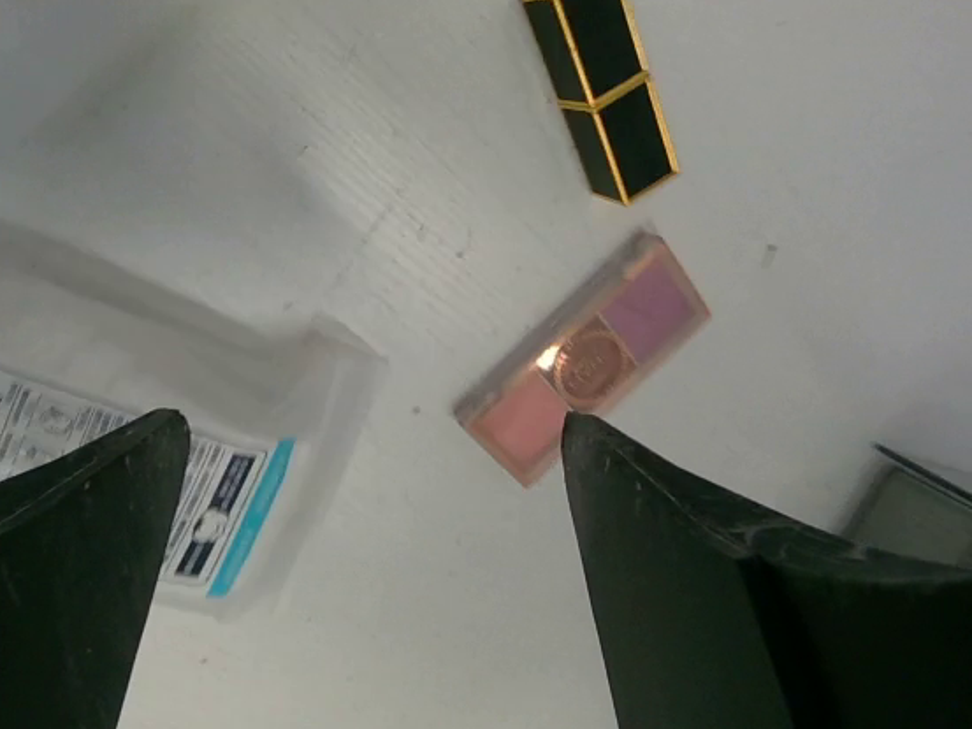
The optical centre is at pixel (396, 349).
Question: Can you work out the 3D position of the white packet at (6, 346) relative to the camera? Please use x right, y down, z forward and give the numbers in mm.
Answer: -110, -1, 193

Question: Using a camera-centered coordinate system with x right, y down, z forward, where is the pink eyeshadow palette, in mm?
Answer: 96, -16, 272

